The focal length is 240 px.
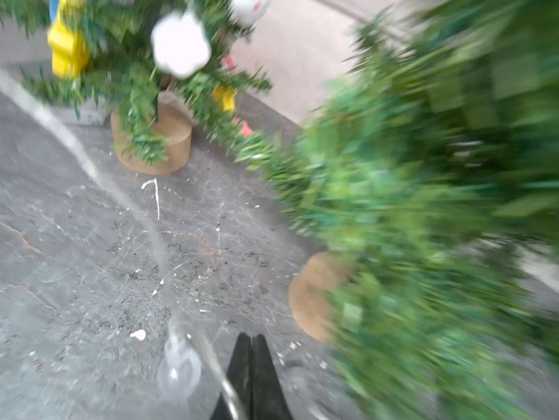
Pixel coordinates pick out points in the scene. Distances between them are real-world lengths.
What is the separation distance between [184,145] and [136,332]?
0.231 meters

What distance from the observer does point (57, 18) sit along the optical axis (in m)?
0.161

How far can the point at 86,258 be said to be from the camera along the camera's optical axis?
0.732 ft

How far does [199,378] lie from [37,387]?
0.121m

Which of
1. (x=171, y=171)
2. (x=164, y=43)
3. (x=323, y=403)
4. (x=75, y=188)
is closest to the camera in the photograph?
(x=164, y=43)

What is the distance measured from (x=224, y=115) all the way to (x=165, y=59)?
0.084 meters

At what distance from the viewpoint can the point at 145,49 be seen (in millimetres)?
189

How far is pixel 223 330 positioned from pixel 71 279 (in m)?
0.156

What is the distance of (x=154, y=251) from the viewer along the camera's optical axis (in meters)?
0.255

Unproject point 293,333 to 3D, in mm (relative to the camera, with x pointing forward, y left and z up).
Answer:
(263, -14, -127)

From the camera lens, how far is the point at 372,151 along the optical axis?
10.7 cm

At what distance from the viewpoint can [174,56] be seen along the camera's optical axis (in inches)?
6.86

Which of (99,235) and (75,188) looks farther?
(75,188)

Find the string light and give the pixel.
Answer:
(180, 365)

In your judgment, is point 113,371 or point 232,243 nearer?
point 113,371

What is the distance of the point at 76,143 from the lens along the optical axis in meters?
0.301

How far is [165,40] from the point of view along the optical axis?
6.79 inches

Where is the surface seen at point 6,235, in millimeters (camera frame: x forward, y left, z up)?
(207, 273, -23)
